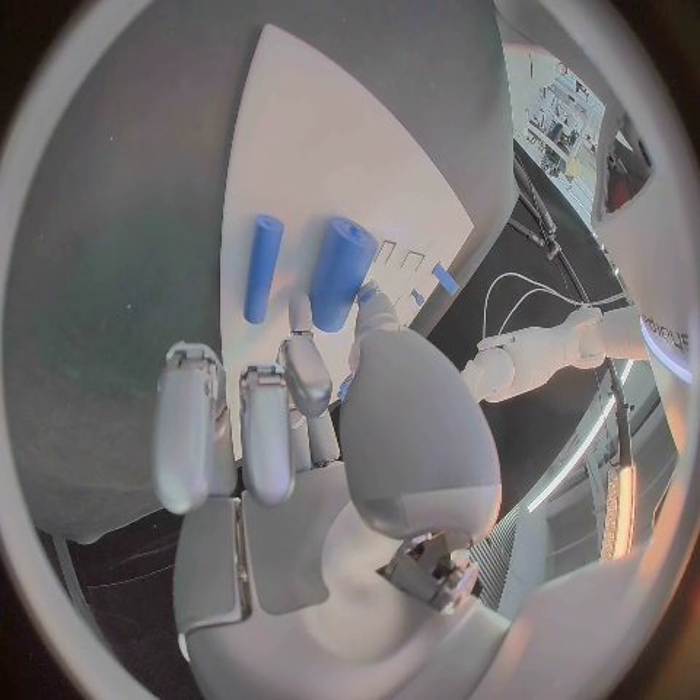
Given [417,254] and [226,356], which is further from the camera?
[417,254]

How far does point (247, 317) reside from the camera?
0.11m

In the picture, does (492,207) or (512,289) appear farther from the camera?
(512,289)

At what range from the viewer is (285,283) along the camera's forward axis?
0.412ft

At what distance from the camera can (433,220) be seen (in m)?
0.19

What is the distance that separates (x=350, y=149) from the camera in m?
0.09

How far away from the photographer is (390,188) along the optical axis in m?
0.12

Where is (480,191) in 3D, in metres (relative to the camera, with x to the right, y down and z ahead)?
(0.211, -0.193, 0.220)

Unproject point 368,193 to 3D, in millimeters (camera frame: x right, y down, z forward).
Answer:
(17, -84, 117)

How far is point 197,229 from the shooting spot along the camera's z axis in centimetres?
7.0

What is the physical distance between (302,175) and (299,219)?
2.1 centimetres

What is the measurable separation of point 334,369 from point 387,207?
20.3cm

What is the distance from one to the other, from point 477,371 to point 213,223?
1.379 ft

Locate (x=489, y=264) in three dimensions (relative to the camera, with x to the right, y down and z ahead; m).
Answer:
(0.545, -0.251, 0.585)

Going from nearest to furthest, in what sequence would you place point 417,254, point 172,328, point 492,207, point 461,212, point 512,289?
point 172,328, point 417,254, point 461,212, point 492,207, point 512,289

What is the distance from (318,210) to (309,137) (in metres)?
0.04

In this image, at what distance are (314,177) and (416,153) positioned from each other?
8.8 cm

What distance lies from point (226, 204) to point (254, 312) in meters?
0.05

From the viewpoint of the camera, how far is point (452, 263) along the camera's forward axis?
0.34 meters

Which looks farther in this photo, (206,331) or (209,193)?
(206,331)

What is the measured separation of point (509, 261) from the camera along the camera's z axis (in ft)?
1.76

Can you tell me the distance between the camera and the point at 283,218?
0.307ft

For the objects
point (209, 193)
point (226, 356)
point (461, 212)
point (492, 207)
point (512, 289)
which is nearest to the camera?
point (209, 193)
